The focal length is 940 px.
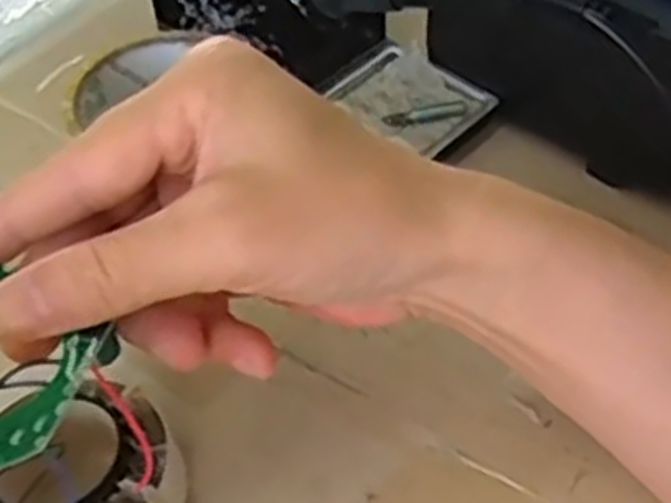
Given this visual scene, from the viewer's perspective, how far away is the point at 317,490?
0.343 meters

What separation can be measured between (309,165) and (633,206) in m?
0.224

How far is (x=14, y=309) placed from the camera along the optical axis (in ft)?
0.856

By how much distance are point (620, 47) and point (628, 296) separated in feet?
0.380

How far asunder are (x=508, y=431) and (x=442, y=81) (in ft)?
0.615

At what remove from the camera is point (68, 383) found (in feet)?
0.860

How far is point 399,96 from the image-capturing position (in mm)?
458

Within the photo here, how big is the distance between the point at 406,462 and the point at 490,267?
0.103 m

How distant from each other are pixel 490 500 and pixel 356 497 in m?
0.049

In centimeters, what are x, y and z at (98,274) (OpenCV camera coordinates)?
(-6.0, 0.6, 26.0)

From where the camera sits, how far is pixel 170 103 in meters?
0.274

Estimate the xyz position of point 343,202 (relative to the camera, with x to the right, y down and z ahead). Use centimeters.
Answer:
(0.3, -1.3, 25.8)

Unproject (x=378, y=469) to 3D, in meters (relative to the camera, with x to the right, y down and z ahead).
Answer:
(0.016, 0.080, 0.348)

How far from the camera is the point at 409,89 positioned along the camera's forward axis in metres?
0.459

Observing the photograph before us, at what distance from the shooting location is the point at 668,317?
0.930ft

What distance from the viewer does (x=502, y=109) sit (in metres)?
0.459

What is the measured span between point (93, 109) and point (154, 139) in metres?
0.169

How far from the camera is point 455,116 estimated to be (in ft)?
1.456
